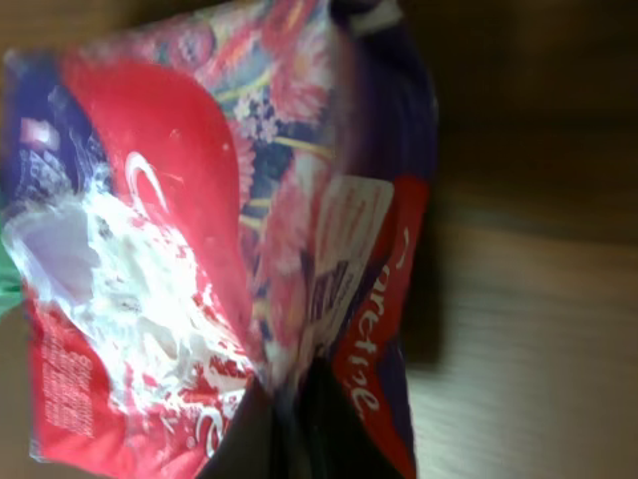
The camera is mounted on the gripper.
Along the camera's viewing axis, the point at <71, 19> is 6 in out.
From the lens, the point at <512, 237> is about 5 in away.
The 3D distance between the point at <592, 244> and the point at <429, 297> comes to 2 in.
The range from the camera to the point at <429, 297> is 5 in.
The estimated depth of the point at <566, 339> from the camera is 5 in.
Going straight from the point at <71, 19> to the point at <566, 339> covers 8 in.
